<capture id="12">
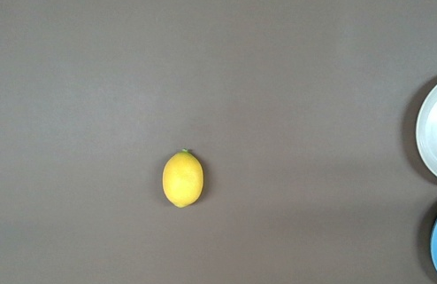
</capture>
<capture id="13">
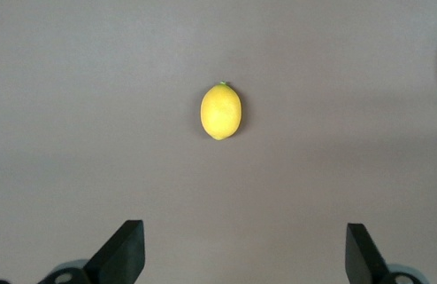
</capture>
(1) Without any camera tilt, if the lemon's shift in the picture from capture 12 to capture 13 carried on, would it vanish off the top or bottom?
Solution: top
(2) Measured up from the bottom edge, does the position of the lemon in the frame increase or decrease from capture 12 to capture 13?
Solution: increase
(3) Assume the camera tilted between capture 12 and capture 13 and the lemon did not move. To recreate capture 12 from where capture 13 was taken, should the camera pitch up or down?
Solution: up
